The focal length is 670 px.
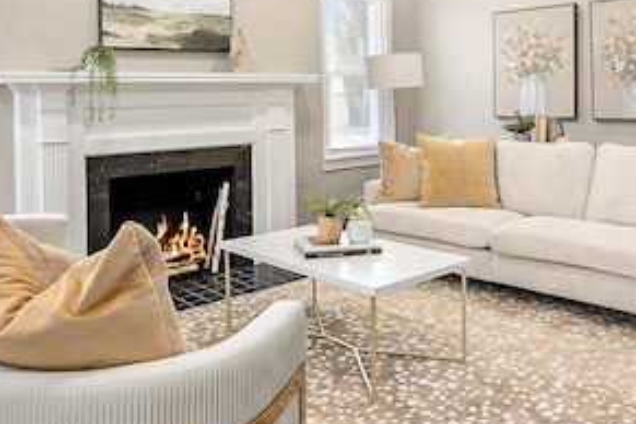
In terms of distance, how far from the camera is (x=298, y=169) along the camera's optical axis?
5.28m

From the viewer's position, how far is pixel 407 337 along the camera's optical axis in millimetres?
3426

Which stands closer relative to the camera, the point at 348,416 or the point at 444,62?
the point at 348,416

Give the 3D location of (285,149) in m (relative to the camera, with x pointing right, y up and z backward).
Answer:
(-0.24, 0.48, -4.95)

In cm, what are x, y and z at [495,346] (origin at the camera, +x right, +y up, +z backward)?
(85, -63, -330)

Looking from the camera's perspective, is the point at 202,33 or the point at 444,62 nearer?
the point at 202,33

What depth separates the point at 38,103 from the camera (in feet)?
12.4

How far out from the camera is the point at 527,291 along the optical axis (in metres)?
4.12

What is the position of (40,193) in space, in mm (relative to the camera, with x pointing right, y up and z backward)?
(-1580, 121, -3838)

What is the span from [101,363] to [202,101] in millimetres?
3295

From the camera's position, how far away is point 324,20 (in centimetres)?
526

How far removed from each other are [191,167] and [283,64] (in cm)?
115

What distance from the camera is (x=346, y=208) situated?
328 centimetres

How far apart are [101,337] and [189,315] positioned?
2.53m

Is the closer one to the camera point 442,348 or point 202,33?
point 442,348

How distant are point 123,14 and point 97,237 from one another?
141 cm

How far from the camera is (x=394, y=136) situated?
5950 mm

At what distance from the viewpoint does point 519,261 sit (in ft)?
12.8

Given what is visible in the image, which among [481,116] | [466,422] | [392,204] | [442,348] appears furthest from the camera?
[481,116]

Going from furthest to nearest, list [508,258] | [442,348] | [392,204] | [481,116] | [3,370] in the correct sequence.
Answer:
[481,116] > [392,204] > [508,258] > [442,348] > [3,370]

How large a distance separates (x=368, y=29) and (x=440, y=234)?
2.31 metres

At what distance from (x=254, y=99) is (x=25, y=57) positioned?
5.15 feet

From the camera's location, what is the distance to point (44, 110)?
3.78 metres
